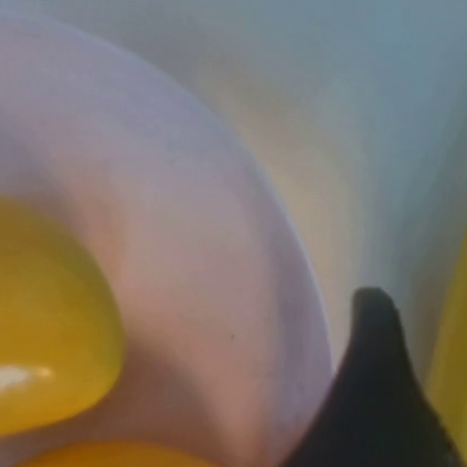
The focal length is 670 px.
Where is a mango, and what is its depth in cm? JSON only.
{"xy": [11, 324], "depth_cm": 15.3}
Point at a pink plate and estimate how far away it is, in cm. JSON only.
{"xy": [210, 301], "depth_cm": 19.2}
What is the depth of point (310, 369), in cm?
18.9
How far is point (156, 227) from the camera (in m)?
0.192
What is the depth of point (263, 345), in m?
0.191
